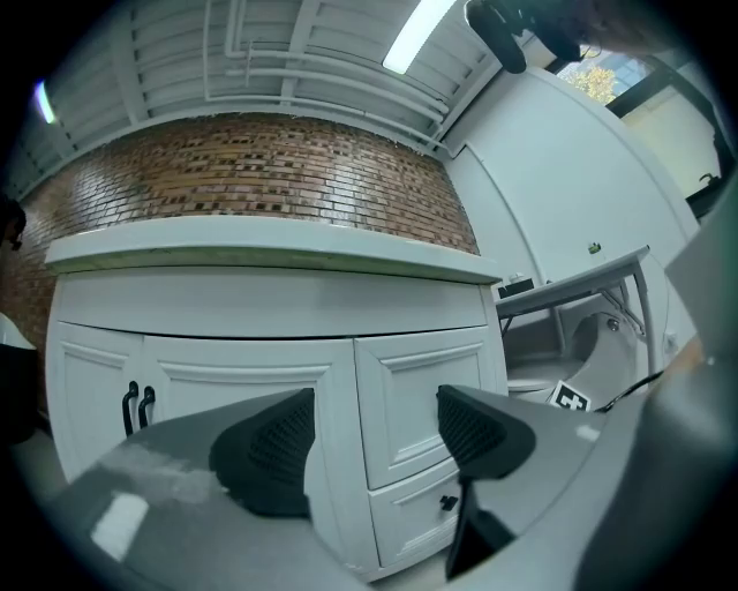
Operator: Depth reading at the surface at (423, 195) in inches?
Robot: It's 45.8 inches away.
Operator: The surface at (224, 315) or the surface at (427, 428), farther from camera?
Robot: That's the surface at (427, 428).
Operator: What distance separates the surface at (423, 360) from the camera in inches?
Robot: Roughly 10.0 inches from the viewpoint.
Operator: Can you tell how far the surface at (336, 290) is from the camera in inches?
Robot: The camera is 9.3 inches from the surface at (336, 290).
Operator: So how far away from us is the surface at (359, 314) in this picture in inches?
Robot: 9.4 inches from the camera.
